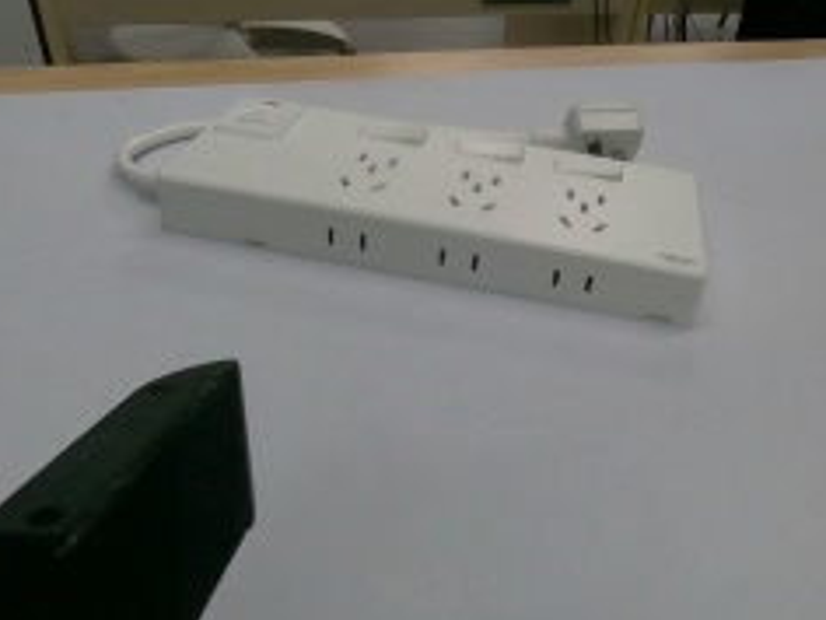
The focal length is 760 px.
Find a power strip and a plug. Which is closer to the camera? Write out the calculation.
Power strip: at (432, 215), depth ≈ 28.9 cm
Plug: at (607, 124), depth ≈ 35.8 cm
Depths: 28.9 < 35.8
Closer: power strip
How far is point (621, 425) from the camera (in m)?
0.249
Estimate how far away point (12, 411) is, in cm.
22.5
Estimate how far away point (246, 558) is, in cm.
19.5
